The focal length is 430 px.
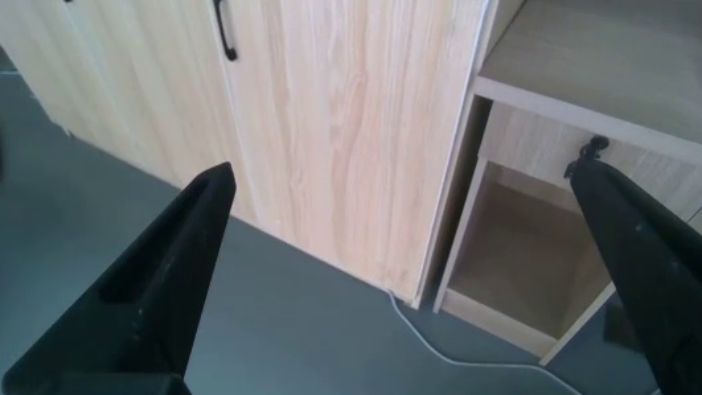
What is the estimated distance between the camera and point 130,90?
3.565ft

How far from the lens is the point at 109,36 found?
965 millimetres

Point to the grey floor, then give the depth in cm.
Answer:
(321, 342), 107.9 cm

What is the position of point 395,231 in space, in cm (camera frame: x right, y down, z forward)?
(9.4, 7.1, 89.7)

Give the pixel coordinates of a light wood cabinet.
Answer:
[349, 93]

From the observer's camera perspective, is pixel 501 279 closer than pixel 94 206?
Yes

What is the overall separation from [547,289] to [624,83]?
59.1 cm

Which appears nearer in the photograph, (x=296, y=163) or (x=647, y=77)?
(x=647, y=77)

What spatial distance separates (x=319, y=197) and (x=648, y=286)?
87.4cm

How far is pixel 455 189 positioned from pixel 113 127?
1.050 metres

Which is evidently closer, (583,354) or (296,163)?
(296,163)

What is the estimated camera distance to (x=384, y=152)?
75.8 cm

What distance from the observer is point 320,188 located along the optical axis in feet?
3.050

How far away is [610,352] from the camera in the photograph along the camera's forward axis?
104.6cm

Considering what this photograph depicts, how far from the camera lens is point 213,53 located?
0.810 meters

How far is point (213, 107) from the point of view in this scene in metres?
0.938

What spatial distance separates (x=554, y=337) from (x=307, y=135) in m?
0.688

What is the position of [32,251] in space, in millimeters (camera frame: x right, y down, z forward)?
(-957, 163, 1325)

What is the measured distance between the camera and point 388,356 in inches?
41.57
